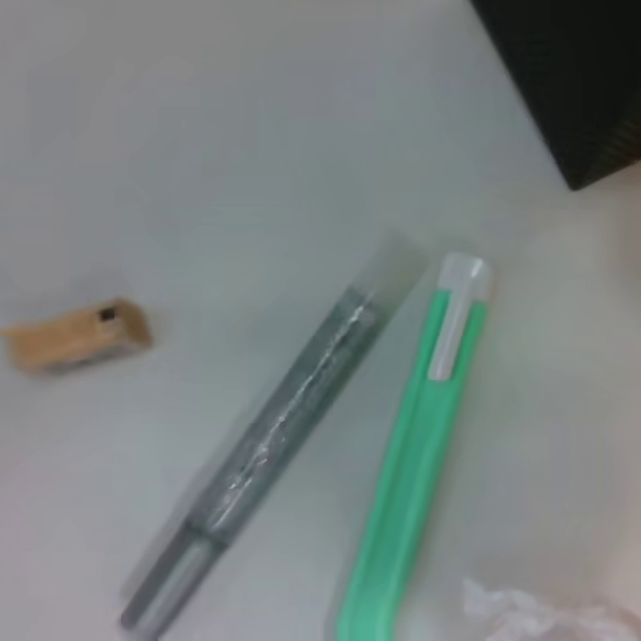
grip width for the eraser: 1.4 cm
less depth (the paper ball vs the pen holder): the pen holder
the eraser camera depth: 22.0 cm
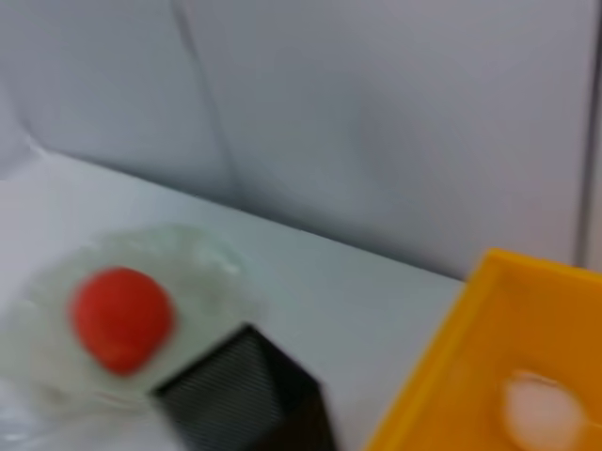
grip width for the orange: 8.5 cm
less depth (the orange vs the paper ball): the paper ball
